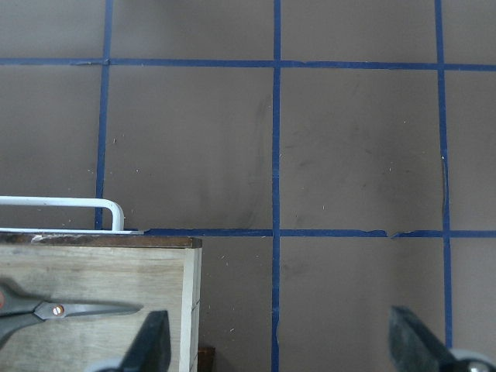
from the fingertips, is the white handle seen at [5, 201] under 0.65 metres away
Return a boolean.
true
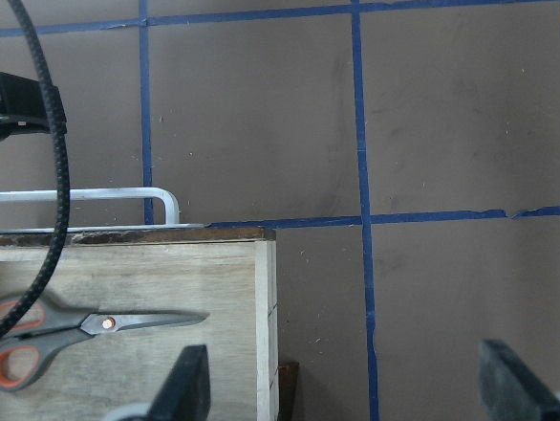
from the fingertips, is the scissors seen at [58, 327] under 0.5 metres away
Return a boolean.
true
